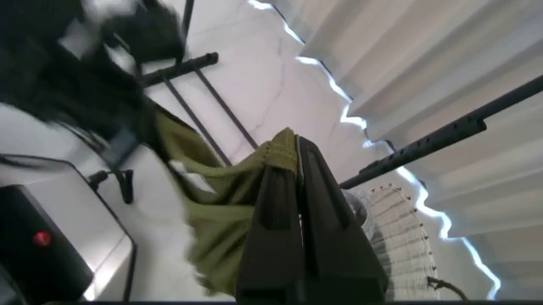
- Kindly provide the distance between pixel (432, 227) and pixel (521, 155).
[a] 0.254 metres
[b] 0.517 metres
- b
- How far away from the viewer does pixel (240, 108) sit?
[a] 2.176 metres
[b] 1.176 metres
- b
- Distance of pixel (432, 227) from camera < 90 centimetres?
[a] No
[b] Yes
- a
